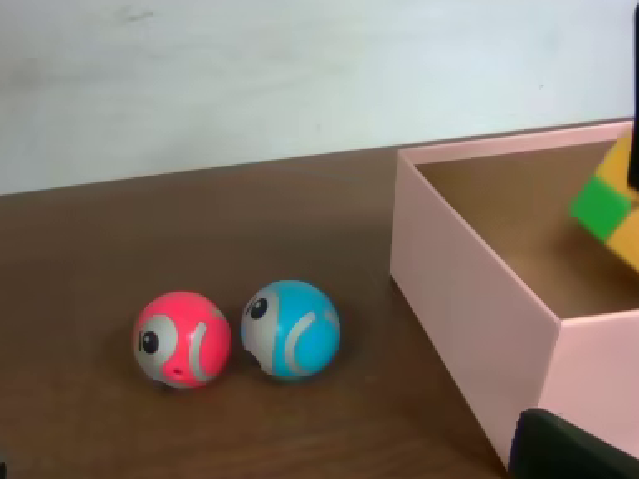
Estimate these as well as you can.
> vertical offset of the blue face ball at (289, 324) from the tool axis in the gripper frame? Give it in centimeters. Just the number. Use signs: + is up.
-10
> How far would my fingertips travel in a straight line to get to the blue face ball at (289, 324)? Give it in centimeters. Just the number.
21
